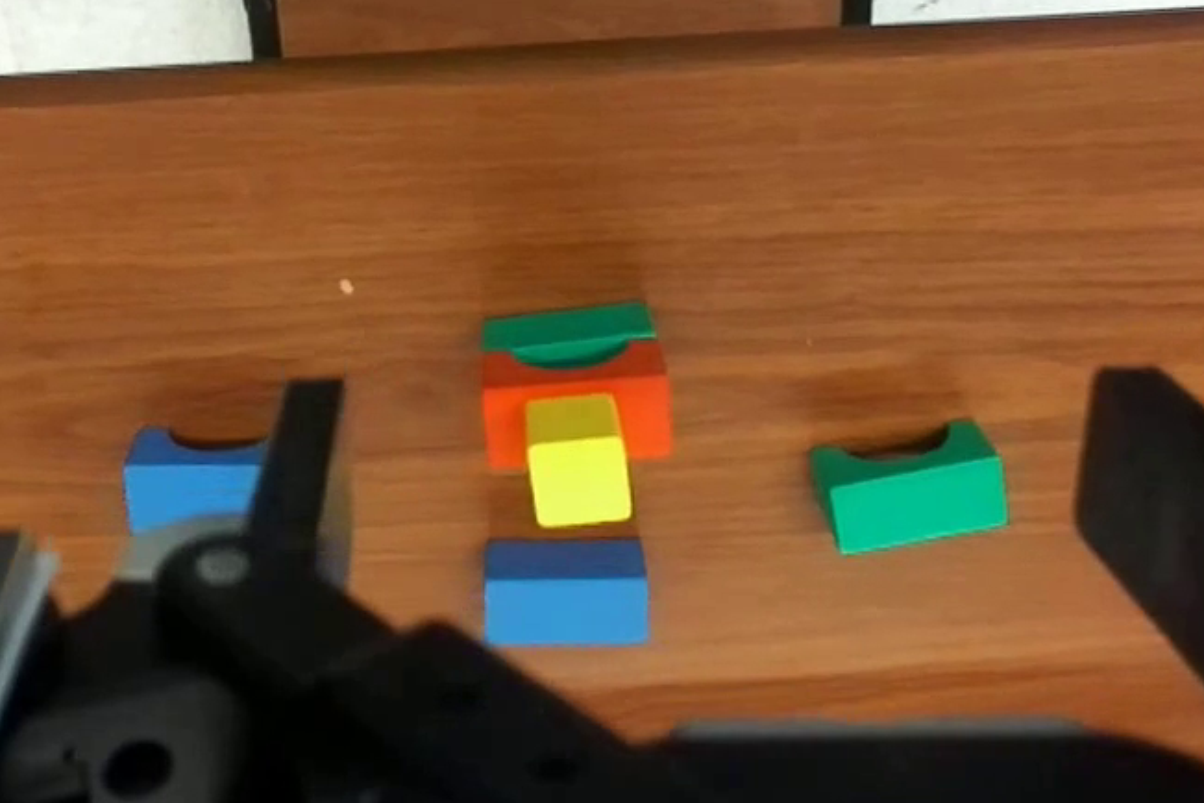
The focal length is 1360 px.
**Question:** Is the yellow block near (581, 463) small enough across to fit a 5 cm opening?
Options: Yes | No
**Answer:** Yes

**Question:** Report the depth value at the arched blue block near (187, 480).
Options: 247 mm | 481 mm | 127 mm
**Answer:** 481 mm

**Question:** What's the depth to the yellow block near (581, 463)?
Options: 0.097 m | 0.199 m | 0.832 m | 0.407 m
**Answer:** 0.407 m

